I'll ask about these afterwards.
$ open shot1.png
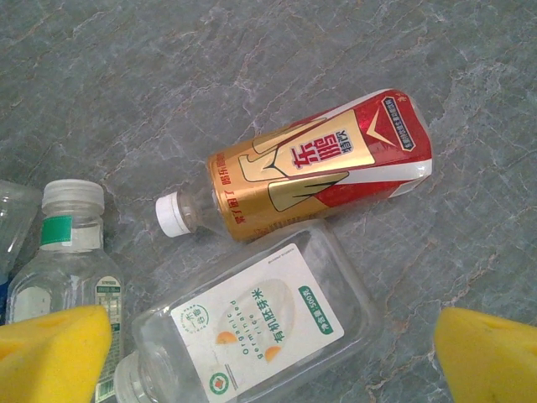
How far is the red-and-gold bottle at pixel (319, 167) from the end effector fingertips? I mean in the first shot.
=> About 12.2 cm.
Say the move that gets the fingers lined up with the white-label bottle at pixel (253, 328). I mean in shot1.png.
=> Roughly 1.2 cm left and 8.0 cm down.
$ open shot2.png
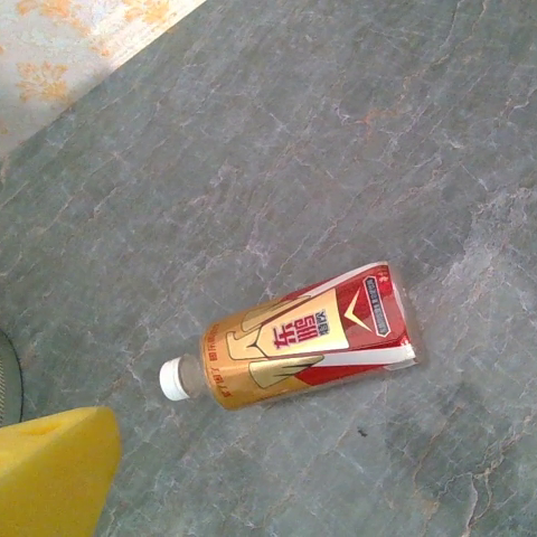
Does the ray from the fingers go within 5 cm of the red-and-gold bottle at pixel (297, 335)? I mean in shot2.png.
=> No
